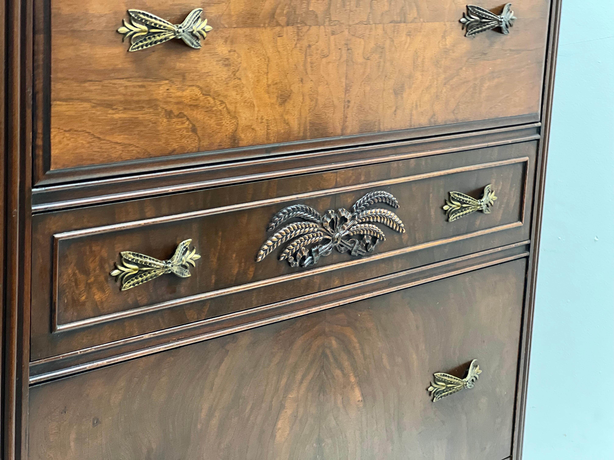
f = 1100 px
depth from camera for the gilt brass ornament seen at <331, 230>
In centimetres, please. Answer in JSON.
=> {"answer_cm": 143.3}
